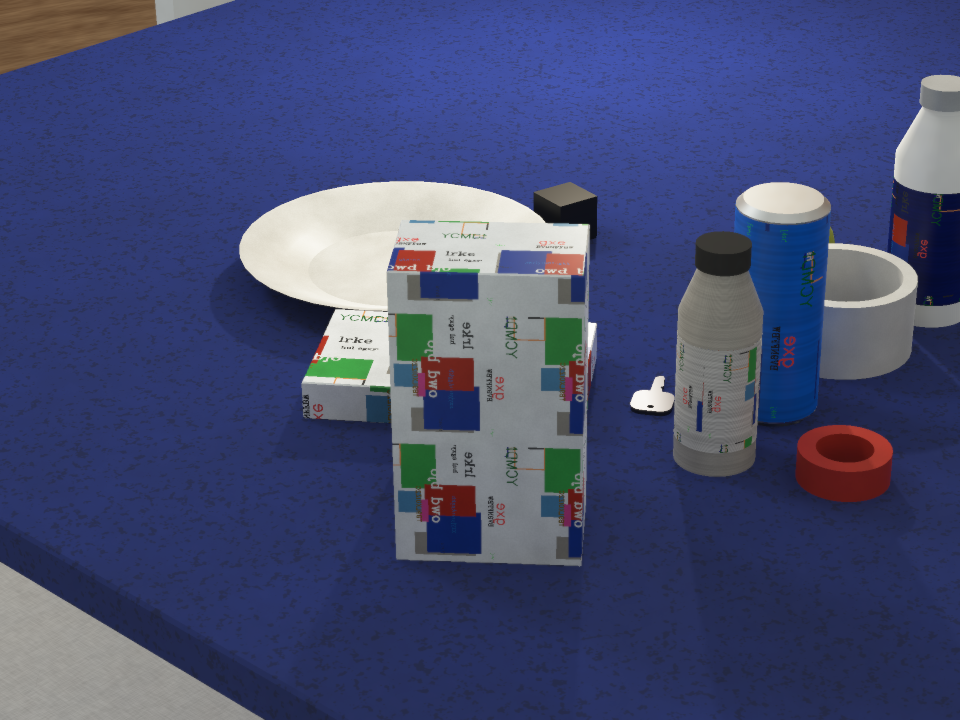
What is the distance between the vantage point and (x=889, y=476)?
116.7 centimetres

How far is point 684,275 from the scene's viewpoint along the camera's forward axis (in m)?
1.416

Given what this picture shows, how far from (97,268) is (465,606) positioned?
18.87 inches

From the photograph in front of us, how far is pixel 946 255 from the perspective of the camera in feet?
4.332

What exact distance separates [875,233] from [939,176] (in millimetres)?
178

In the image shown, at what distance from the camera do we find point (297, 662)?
103.1 centimetres

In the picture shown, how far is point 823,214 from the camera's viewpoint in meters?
1.177

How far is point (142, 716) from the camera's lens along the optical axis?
91.98 inches

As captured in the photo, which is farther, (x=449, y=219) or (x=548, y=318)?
(x=449, y=219)

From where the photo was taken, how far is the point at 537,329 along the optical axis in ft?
3.417

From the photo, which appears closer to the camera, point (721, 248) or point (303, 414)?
point (721, 248)

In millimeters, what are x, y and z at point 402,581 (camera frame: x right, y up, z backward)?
(-40, -114, -1093)

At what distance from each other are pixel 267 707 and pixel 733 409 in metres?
0.310

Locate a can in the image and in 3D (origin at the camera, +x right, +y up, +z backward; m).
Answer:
(787, 293), at (0.172, 0.037, -1.188)

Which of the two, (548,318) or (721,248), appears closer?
(548,318)

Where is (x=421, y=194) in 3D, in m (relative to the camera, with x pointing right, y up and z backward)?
(-0.041, 0.116, -1.497)

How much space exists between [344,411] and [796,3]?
2.793ft

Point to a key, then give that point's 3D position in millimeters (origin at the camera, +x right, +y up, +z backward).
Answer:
(653, 400), at (102, -24, -1255)

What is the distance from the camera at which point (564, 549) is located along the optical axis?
109.9cm
